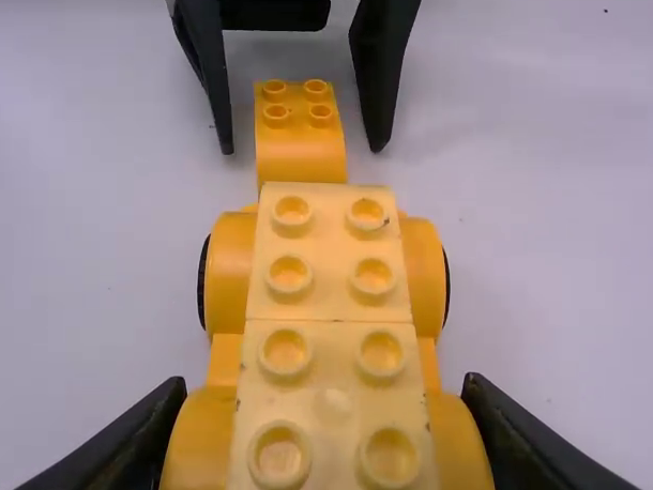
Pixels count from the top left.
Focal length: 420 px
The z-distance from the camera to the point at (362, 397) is seventy millimetres.
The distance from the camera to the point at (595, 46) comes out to two hundred fifty-six millimetres.
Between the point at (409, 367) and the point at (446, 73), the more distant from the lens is the point at (446, 73).
